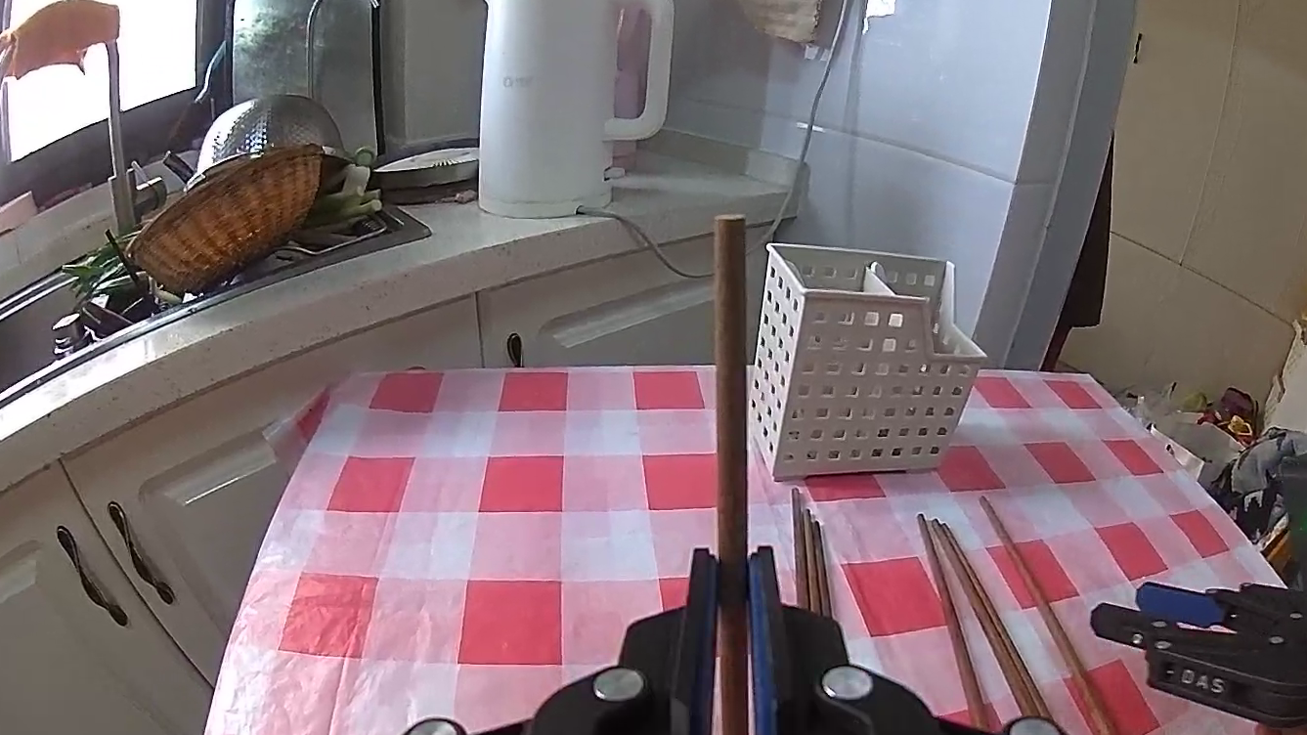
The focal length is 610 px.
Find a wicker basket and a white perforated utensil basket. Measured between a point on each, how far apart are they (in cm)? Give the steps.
Wicker basket: pixel (277, 202), depth: about 38.5 cm
White perforated utensil basket: pixel (863, 370), depth: about 38.7 cm
Gap across the image: about 50.3 cm
Depth gap = 38.7 - 38.5 = 0.2 cm
Straight-line distance = sqrt(gap across the image^2 + depth gap^2) = sqrt(50.3^2 + 0.2^2) = 50.3 cm
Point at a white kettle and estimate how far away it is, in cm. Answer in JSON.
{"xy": [548, 74], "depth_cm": 50.1}
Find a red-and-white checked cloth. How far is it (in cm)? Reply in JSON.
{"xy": [467, 542], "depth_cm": 34.4}
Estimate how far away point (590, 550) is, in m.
0.355
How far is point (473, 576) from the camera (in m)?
0.323
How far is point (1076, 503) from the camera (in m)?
0.448
